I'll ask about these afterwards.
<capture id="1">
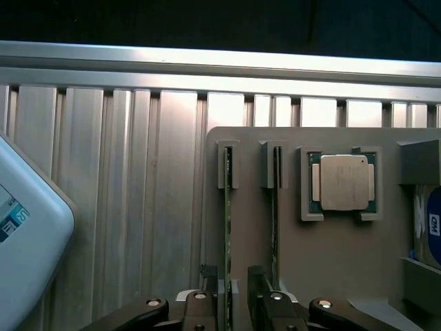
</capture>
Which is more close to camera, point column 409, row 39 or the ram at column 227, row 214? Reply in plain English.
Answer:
Of the ram at column 227, row 214 and point column 409, row 39, the one nearer the lens is the ram at column 227, row 214.
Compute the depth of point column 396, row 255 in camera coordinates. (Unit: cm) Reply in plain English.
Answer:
Relative to the camera, point column 396, row 255 sits at a depth of 22.2cm.
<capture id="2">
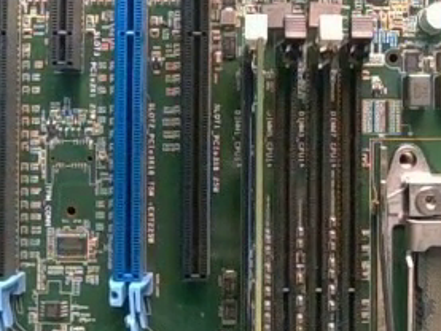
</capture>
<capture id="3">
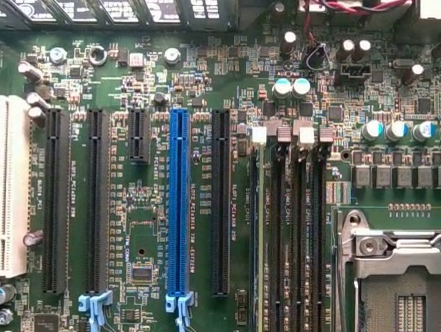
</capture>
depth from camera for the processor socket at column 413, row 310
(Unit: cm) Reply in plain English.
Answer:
Relative to the camera, the processor socket at column 413, row 310 sits at a depth of 18.8cm.
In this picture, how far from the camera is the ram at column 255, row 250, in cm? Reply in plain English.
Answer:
The picture puts the ram at column 255, row 250 at a depth of 19.7cm.
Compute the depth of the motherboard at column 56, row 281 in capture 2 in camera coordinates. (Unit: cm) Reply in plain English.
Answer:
Seen from the camera, the motherboard at column 56, row 281 in capture 2 lies at a depth of 20.6cm.
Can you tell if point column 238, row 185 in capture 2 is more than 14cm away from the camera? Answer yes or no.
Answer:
Yes
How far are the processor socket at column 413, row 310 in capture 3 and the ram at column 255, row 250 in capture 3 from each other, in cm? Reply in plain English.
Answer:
From the processor socket at column 413, row 310 in capture 3 to the ram at column 255, row 250 in capture 3 it is 8.5cm.
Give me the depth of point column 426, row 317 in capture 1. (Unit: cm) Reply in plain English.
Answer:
The z-distance from the camera to point column 426, row 317 in capture 1 is 22.1cm.
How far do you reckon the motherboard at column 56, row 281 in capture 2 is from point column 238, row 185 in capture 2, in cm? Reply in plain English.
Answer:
Measured in 3D, the distance from the motherboard at column 56, row 281 in capture 2 to point column 238, row 185 in capture 2 is 6.6cm.
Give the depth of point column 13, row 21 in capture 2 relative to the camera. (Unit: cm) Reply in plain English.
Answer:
The depth of point column 13, row 21 in capture 2 is 19.7cm.
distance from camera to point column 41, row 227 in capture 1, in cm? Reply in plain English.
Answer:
The distance between the lens and point column 41, row 227 in capture 1 is 18.5cm.
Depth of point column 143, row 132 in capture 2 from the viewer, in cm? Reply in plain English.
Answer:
Measured from the camera, point column 143, row 132 in capture 2 is 19.8cm away.
